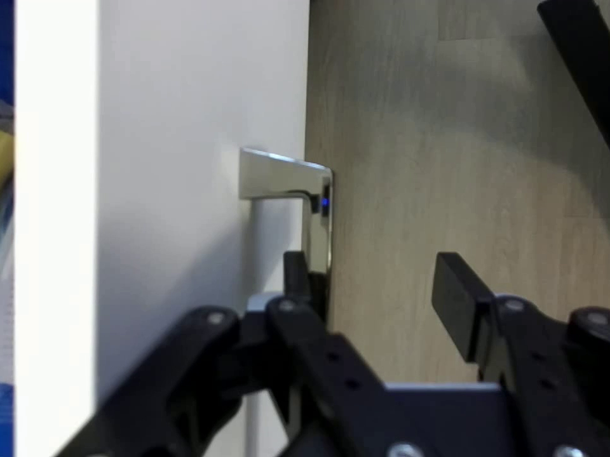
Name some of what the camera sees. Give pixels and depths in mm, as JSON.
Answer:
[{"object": "handle", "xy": [283, 174], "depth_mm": 168}]

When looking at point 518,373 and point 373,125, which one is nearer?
point 518,373

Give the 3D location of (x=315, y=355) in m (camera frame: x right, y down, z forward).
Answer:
(0.002, 0.026, 0.096)

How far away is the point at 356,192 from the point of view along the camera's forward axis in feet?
3.184

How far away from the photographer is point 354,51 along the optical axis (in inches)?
38.02

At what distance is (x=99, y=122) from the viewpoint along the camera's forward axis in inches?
3.91

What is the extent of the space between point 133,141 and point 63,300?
0.131 feet

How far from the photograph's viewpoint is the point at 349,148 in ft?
3.190

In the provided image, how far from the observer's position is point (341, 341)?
0.102 meters

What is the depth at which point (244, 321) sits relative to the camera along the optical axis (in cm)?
12.5

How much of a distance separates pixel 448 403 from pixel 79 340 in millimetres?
77

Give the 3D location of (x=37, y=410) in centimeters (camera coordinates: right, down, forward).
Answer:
(-5.9, 4.0, 10.1)

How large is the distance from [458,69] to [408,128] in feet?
0.471

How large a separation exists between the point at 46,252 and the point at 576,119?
97.4cm

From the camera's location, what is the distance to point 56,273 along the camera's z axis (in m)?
0.099

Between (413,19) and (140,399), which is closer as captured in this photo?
(140,399)

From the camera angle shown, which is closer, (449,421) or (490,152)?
(449,421)

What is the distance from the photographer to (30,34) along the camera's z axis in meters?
0.098
